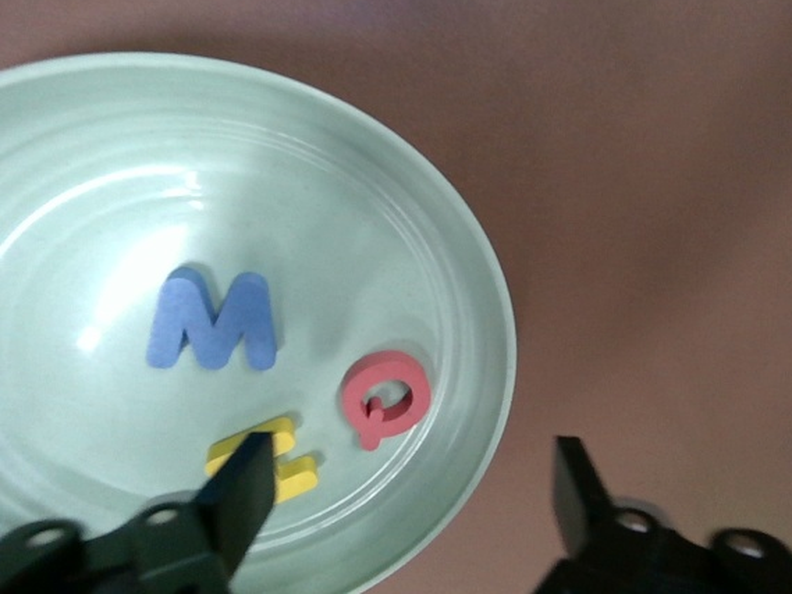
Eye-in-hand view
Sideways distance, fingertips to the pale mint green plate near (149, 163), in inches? left: 3.0
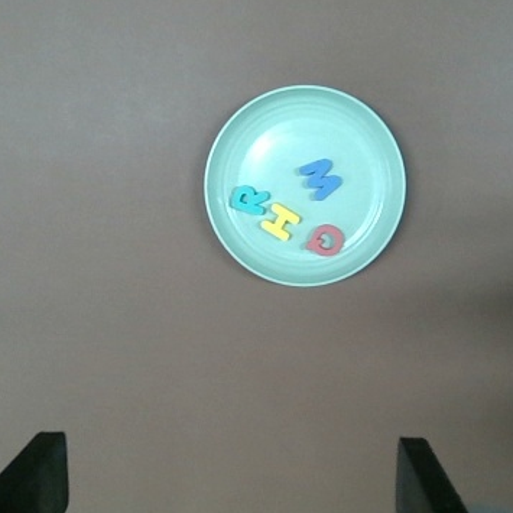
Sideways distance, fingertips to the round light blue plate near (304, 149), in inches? right: 1.8
